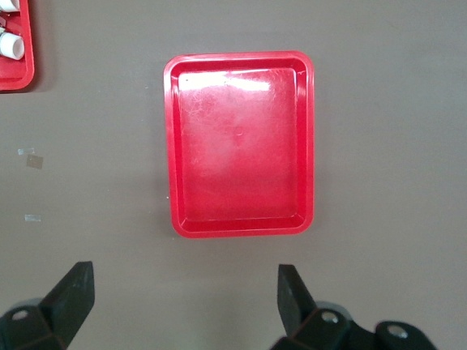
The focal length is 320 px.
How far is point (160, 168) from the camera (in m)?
0.60
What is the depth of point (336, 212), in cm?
61.1
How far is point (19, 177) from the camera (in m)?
0.60
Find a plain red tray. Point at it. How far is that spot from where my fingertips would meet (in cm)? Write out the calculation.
Where the fingertips would meet: pixel (188, 270), depth: about 16.4 cm
Plain red tray: pixel (241, 107), depth: about 58.4 cm
Forward = object depth - fingertip depth = 58.4 - 16.4 = 42.0 cm
Right of the fingertips: about 7.0 cm
Down from the fingertips: about -15.2 cm
Straight-line distance = sqrt(forward^2 + right^2 + down^2) = sqrt(42.0^2 + 7.0^2 + (-15.2)^2) = 45.2 cm
